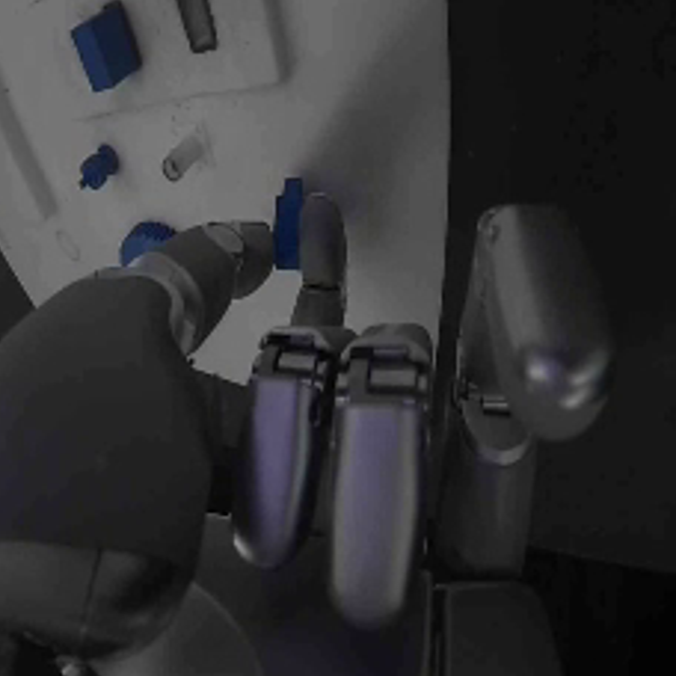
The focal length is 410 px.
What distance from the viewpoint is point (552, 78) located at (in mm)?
100

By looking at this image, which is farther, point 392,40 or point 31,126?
point 31,126

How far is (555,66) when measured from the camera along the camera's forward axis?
0.097m

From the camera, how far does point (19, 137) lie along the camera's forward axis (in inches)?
6.75

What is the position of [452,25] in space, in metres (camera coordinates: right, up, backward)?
(0.036, 0.067, -0.099)

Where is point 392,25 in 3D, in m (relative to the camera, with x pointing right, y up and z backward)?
(0.020, 0.070, -0.104)

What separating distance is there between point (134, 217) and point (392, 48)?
14.8cm

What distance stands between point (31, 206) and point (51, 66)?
102 mm

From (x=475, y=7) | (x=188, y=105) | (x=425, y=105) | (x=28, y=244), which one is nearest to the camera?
(x=475, y=7)

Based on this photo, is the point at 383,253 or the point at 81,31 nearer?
the point at 81,31

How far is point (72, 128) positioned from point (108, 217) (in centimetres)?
4.7

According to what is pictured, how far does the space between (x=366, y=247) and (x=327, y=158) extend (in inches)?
1.29

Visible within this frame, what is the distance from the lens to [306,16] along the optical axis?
0.353 feet

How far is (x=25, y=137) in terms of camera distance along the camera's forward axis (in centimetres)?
17.4

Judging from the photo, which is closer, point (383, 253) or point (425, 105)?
point (425, 105)

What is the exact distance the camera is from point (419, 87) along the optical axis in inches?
4.47

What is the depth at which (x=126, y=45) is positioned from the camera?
113 millimetres

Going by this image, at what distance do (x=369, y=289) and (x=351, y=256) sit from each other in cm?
1.4

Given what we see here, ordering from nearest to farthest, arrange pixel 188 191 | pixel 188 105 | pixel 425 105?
1. pixel 425 105
2. pixel 188 105
3. pixel 188 191

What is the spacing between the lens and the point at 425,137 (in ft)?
0.404

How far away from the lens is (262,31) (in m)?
0.106

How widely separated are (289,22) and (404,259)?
0.080m

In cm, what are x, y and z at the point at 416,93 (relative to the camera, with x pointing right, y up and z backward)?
(2.6, 5.8, -11.5)
